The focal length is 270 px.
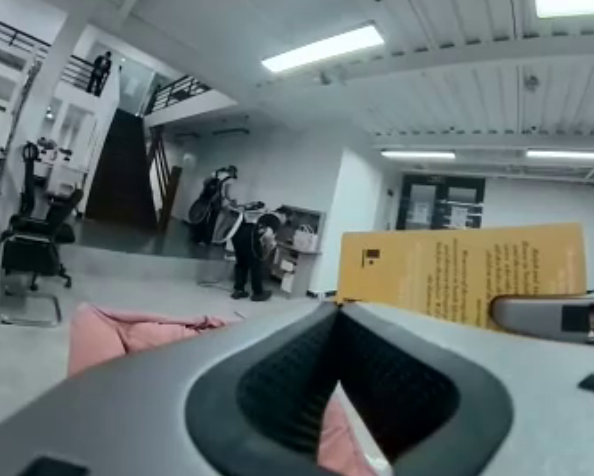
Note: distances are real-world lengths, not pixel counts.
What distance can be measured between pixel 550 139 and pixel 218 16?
444.6cm

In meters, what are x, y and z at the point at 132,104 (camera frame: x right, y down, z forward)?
(-3.437, -2.525, 4.703)

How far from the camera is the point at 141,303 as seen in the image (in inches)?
99.35

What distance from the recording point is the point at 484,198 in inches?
167.64

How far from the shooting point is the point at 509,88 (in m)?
1.97

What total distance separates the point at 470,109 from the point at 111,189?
5730mm

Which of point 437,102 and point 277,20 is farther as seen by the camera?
point 437,102

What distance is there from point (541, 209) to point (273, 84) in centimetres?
501.5

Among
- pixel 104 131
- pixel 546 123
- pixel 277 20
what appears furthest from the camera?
pixel 104 131

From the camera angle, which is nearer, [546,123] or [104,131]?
[546,123]

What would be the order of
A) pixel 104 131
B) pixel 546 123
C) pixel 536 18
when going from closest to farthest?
pixel 536 18, pixel 546 123, pixel 104 131

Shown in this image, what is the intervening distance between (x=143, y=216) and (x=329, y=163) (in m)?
3.50

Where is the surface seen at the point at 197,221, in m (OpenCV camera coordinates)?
(-1.739, -0.240, 4.670)

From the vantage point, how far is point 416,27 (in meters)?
1.61

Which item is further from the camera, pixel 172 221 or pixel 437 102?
pixel 172 221

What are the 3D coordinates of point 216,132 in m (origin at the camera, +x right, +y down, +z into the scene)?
(-1.705, -2.100, 5.222)

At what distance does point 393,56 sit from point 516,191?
375.7cm

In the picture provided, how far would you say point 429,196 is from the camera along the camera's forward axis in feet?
15.59

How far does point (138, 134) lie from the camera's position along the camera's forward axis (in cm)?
483.7

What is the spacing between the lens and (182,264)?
356.3cm

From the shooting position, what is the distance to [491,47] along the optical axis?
1.48 meters

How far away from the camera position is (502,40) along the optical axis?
4.606 feet

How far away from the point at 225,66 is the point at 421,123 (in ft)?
9.50
